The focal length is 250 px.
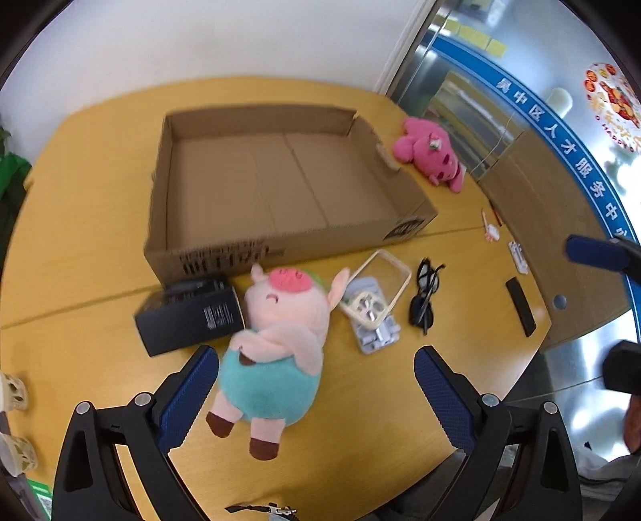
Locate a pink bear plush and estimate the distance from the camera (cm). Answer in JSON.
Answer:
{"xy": [429, 154], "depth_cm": 51.5}

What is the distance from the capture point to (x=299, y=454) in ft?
0.78

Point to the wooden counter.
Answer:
(79,224)

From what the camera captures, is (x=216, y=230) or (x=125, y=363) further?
(x=216, y=230)

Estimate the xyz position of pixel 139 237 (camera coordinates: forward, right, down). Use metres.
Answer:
(0.300, -0.271, -0.057)

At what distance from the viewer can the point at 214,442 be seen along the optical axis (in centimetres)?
21.7

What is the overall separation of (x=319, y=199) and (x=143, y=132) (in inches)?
18.56

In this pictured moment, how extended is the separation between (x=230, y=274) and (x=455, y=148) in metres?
0.94

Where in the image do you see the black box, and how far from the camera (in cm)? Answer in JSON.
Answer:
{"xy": [188, 316], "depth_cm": 20.4}

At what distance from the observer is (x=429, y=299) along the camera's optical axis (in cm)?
36.3

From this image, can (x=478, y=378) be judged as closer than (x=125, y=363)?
No

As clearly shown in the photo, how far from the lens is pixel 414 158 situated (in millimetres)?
568

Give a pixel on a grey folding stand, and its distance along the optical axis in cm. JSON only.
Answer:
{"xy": [377, 333], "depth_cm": 31.6}

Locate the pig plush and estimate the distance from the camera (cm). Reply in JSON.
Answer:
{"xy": [277, 345], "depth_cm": 20.9}

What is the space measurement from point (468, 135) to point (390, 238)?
0.70 meters

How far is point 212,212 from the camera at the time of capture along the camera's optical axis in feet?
1.15

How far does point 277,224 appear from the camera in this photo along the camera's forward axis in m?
0.37

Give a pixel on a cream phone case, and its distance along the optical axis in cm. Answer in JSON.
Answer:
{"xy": [377, 284], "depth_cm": 36.3}

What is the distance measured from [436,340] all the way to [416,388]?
3.65 inches

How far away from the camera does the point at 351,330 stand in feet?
1.09

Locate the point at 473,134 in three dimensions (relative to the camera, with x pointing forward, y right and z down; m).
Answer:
(0.661, 0.578, -0.516)

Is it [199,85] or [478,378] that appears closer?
[478,378]

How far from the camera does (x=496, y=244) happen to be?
0.57 m
